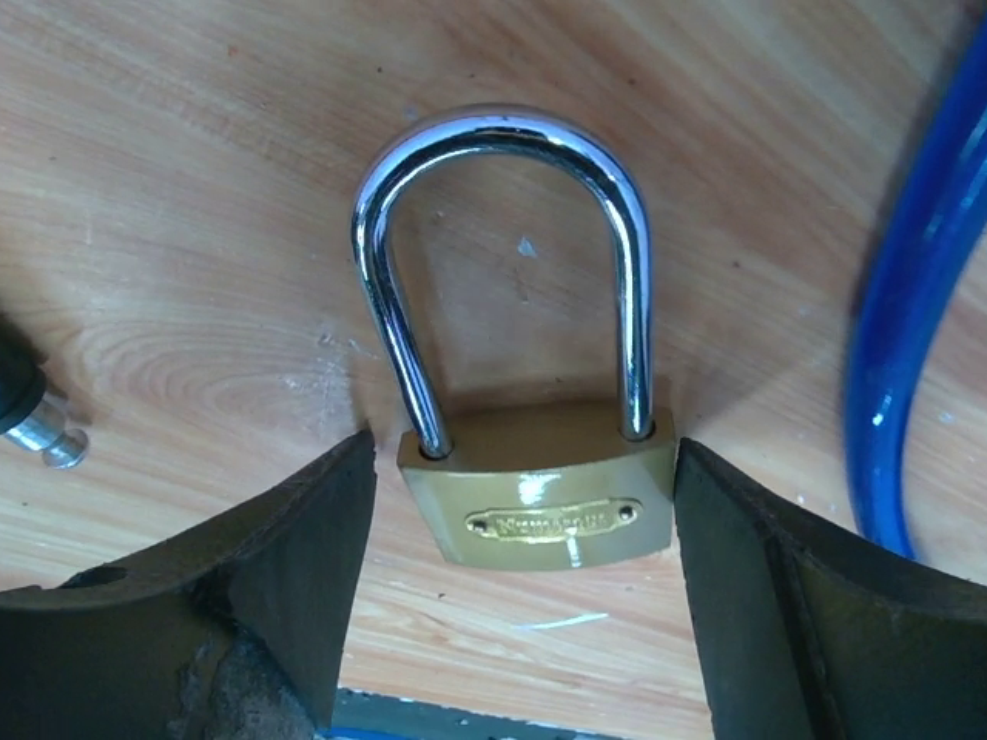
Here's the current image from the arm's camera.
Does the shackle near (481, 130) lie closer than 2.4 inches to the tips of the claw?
nope
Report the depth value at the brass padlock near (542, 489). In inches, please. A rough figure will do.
5 inches
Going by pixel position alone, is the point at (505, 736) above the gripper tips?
nope
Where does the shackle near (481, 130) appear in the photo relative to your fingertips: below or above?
above
